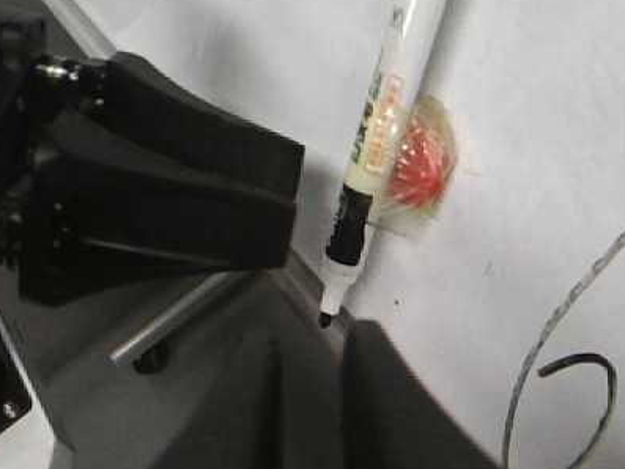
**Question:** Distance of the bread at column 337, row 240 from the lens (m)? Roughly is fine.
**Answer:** I can't see the bread here.

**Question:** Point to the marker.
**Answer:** column 377, row 153

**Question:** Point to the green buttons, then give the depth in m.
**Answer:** I don't see any green buttons in this image.

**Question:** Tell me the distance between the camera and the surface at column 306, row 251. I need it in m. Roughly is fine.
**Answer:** 0.33 m

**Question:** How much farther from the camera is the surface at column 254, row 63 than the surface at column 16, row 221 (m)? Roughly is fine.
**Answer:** 0.14 m

